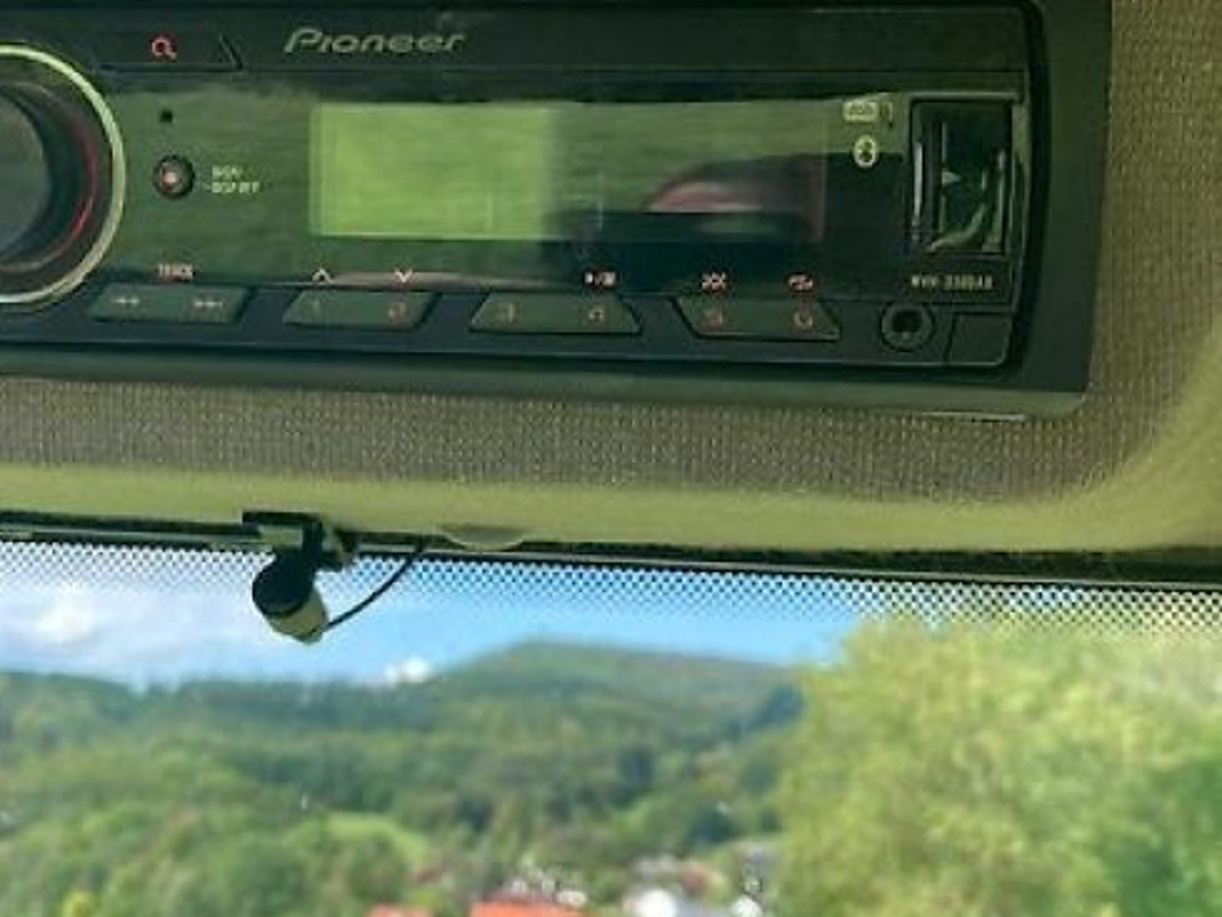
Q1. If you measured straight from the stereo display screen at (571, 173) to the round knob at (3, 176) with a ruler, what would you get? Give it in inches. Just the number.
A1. 3.1

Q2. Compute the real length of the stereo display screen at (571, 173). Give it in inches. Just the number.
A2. 2.8

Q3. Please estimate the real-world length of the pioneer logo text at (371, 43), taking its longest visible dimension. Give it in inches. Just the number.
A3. 1.0

